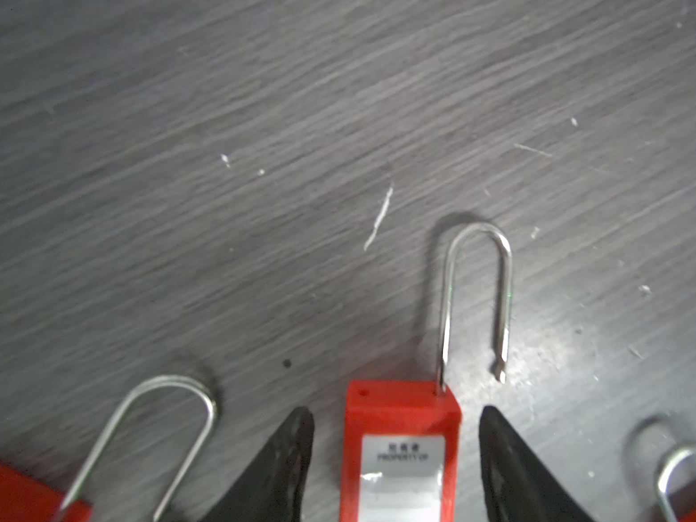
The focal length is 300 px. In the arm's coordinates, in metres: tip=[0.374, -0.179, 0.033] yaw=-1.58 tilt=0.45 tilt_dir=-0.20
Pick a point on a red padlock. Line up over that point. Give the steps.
Red padlock: at (400, 462)
Where the gripper would land: (388, 419)
Error right in the image ≈ 0.004 m
Error up in the image ≈ -0.015 m
Image right, in the arm's axes = (cos(yaw), sin(yaw)) = (cos(-1.58), sin(-1.58)) = (-0.009, -1.000)
Image up, in the arm's axes = (-sin(yaw), cos(yaw)) = (1.000, -0.009)
Move = error right · image right + error up · image up = 0.004 · (-0.009, -1.000) + (-0.015) · (1.000, -0.009) = (-0.015, -0.004) m
New position = tip + move = (0.374, -0.179) + (-0.015, -0.004) = (0.359, -0.183) m
Distance to move = √((-0.015)² + (-0.004)²) = 0.016 m
Lined up already (within 0.02 m)? 0.016 < 0.02, so yes
